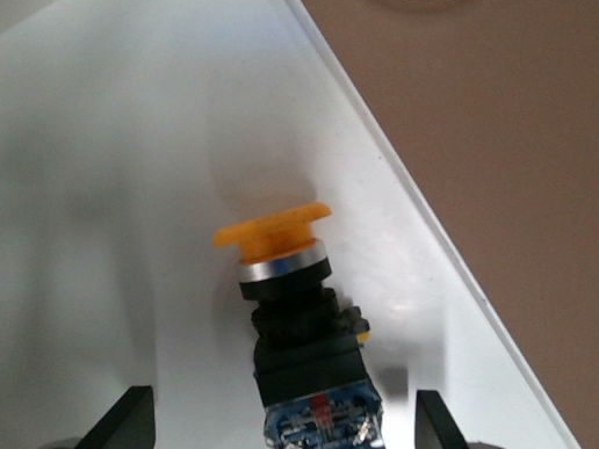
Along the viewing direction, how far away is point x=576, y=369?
36.5 cm
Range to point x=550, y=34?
36.8 cm
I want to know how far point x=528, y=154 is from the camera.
36.8 cm
